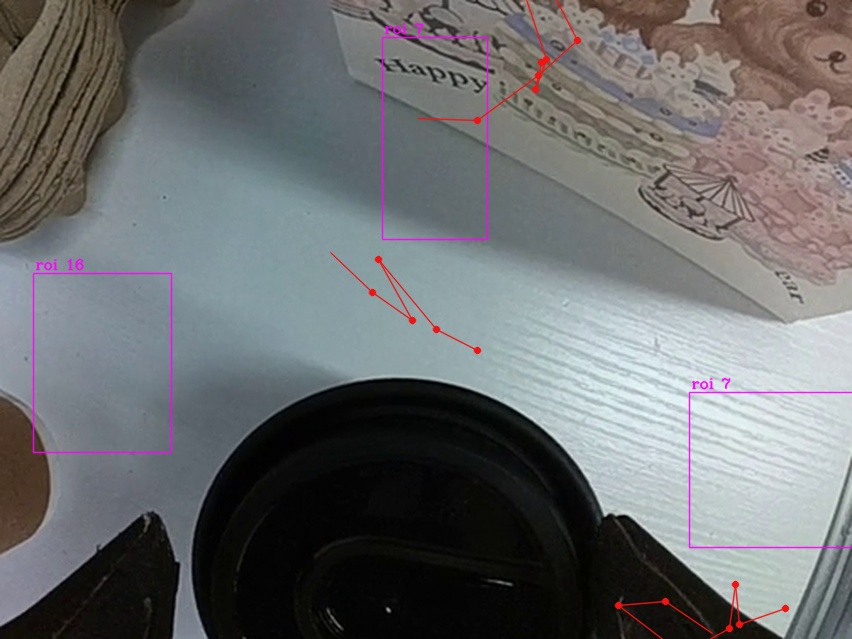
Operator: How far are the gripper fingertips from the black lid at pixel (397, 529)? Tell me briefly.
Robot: Roughly 0.5 centimeters.
